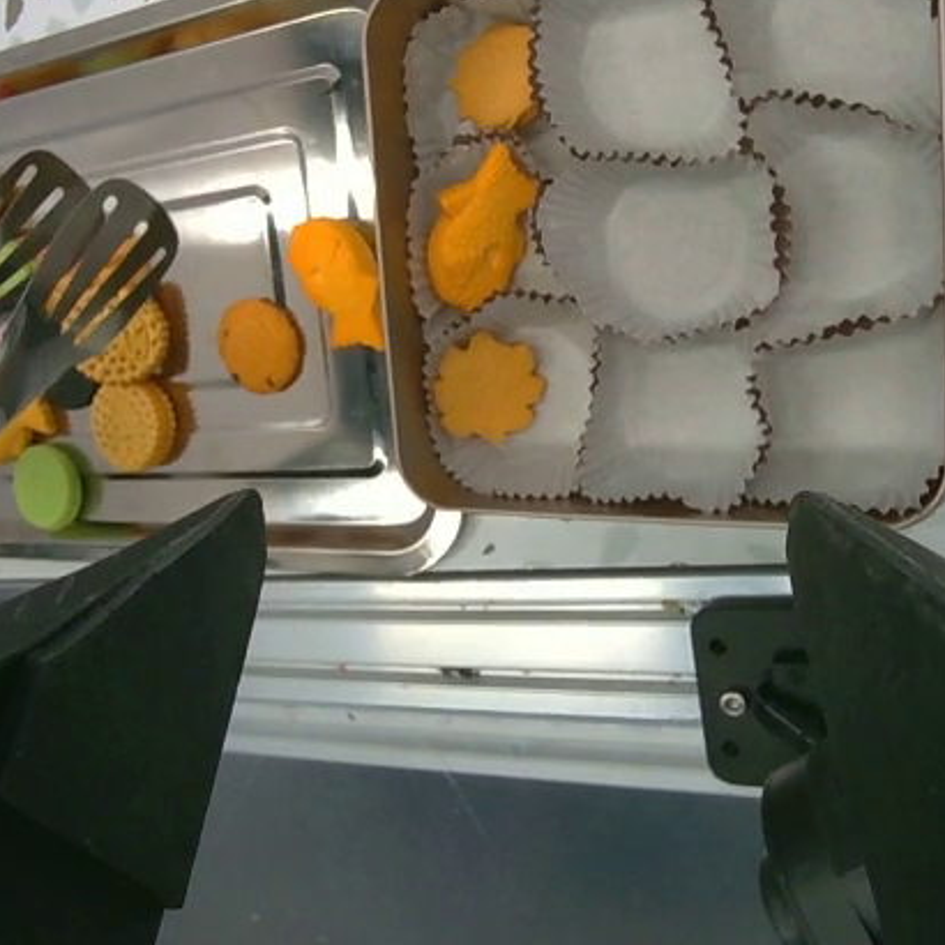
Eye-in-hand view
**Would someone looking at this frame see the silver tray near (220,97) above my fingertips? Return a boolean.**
True.

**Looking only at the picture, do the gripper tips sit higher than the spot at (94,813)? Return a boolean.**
True.

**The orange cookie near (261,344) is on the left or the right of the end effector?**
Looks like left.

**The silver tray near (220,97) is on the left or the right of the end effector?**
Looks like left.

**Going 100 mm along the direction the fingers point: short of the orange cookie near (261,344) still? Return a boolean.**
True

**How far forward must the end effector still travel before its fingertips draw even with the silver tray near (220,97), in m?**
0.285 m in the pointing direction.

